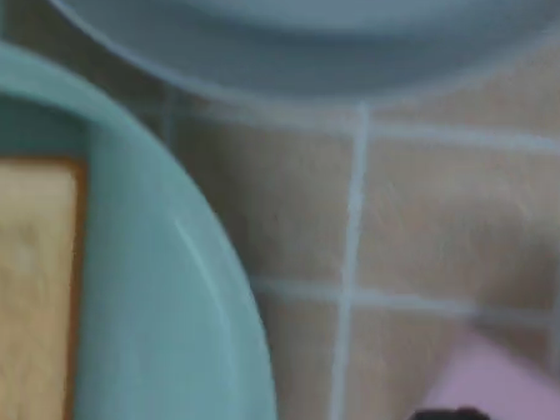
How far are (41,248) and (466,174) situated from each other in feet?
0.335

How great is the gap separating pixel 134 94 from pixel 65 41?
0.023 metres

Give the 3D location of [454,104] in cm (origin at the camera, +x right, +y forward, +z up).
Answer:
(4.1, 27.5, 2.5)

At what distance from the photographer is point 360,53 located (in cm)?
27.0

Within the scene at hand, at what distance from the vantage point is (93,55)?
28.6 centimetres

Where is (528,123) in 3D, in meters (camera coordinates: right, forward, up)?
(0.057, 0.272, 0.020)

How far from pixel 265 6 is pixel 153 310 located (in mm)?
80

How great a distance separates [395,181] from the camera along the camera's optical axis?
276 mm

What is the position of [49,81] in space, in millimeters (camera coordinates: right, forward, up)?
(-56, 271, 31)

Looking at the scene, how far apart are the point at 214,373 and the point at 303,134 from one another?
0.205ft

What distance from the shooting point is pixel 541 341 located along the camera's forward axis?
0.895 feet

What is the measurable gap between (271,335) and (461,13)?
89 millimetres

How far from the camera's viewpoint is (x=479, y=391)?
242 millimetres

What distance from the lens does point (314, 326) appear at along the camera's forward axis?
28.0 cm

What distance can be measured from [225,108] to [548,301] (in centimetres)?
8.9

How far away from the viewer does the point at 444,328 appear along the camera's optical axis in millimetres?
275

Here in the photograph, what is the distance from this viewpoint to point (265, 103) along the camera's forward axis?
0.919 feet

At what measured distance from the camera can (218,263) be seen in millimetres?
270
